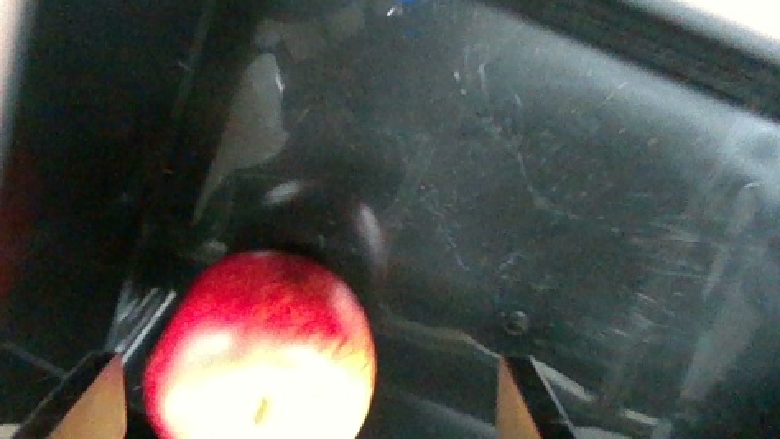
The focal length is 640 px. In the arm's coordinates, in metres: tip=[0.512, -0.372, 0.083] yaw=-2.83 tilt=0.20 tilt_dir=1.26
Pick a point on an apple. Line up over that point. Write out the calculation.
Apple: pixel (259, 374)
Where the gripper would land: (332, 317)
Error right in the picture ≈ -0.020 m
Error up in the picture ≈ -0.009 m
Picture right, in the arm's axes = (cos(yaw), sin(yaw)) = (cos(-2.83), sin(-2.83)) = (-0.952, -0.307)
Picture up, in the arm's axes = (-sin(yaw), cos(yaw)) = (0.307, -0.952)
Move = error right × picture right + error up × picture up = -0.020 × (-0.952, -0.307) + (-0.009) × (0.307, -0.952) = (0.016, 0.015) m
Goal = tip + move = (0.512, -0.372) + (0.016, 0.015) = (0.528, -0.357) m
Distance to move = √(0.016² + 0.015²) = 0.022 m
Already lined up (within 0.02 m)? 0.022 ≥ 0.02, so no
